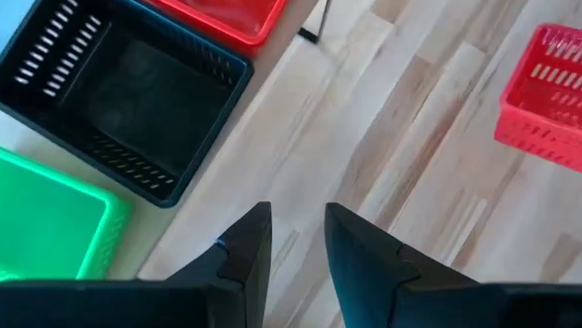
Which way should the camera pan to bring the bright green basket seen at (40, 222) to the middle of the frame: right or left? left
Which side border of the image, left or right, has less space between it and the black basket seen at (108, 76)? left
